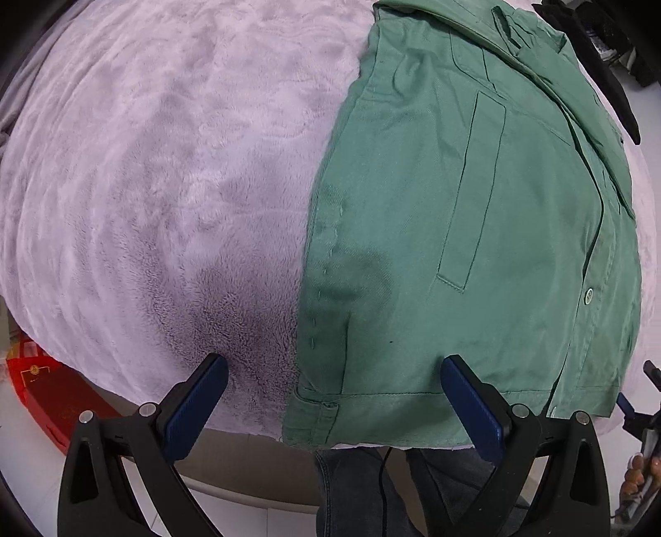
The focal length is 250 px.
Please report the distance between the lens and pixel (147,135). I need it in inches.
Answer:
3.8 in.
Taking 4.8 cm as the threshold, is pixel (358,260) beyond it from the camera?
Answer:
Yes.
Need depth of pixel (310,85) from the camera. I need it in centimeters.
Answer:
11.2 cm.
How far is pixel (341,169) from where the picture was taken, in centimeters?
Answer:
11.2 cm.
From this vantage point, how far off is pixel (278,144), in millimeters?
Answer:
110 mm.
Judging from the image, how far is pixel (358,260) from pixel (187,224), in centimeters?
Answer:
8.4 cm.
